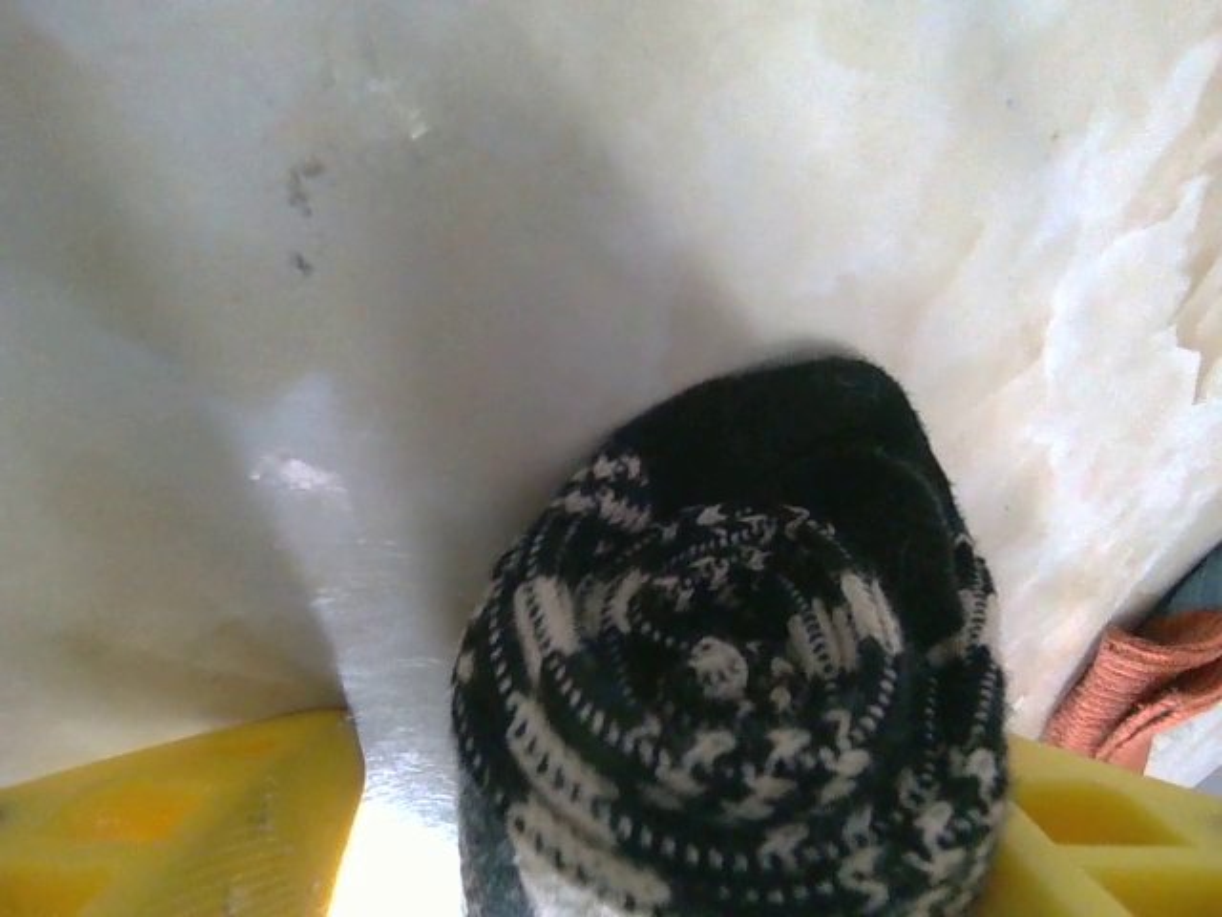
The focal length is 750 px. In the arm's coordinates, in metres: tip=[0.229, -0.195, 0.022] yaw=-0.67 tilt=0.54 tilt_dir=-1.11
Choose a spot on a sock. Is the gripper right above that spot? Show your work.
Sock: at (673, 774)
Going straight down, the gripper lands at: (560, 665)
Error right in the picture ≈ -0.005 m, after correcting for the viewing angle (in raw pixels, the point is right of the landing spot)
Error up in the picture ≈ 0.027 m, after correcting for the viewing angle (in raw pixels, the point is below the landing spot)
Picture right, in the arm's axes = (cos(yaw), sin(yaw)) = (cos(-0.67), sin(-0.67)) = (0.784, -0.621)
Picture up, in the arm's axes = (-sin(yaw), cos(yaw)) = (0.621, 0.784)
Move = error right * picture right + error up * picture up = -0.005 * (0.784, -0.621) + 0.027 * (0.621, 0.784) = (0.013, 0.024) m
Target = tip + move = (0.229, -0.195) + (0.013, 0.024) = (0.242, -0.171) m
Length of the move = sqrt(0.013^2 + 0.024^2) = 0.027 m
Lined up (within 0.02 m)? 0.027 >= 0.02, so no
